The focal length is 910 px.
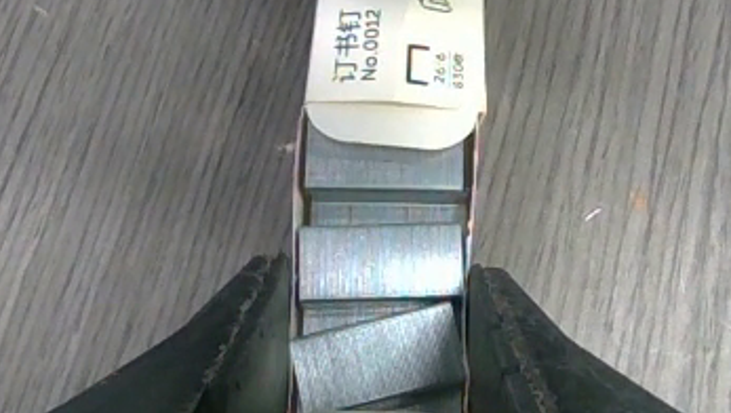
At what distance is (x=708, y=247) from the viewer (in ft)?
0.522

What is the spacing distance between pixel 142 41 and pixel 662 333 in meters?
0.108

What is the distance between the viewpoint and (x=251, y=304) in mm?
119

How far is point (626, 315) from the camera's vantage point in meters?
0.156

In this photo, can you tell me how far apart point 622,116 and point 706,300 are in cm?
3.6

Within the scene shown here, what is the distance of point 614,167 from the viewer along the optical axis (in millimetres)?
164

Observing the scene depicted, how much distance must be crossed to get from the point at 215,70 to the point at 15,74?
0.122 ft

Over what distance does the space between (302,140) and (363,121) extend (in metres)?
0.011

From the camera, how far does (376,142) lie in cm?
14.4

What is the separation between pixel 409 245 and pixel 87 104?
0.068 meters

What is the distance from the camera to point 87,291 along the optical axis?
0.519ft

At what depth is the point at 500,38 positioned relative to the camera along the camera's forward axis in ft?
0.564

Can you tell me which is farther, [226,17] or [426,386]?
[226,17]

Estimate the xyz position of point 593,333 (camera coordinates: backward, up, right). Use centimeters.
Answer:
(-15.5, -2.2, 3.9)

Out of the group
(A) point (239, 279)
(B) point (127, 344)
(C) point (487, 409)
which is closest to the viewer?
(C) point (487, 409)

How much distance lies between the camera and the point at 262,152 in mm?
165

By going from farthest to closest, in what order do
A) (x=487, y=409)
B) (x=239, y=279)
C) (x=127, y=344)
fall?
(x=127, y=344) → (x=239, y=279) → (x=487, y=409)

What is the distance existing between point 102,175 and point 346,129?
4.9cm

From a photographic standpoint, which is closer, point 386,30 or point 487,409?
point 487,409

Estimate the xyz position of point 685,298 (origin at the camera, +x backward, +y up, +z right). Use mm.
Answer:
(-157, -16, 56)

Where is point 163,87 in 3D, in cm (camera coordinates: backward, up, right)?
(-16.9, 2.2, -3.7)

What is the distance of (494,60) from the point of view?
170 millimetres

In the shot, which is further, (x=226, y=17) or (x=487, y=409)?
(x=226, y=17)
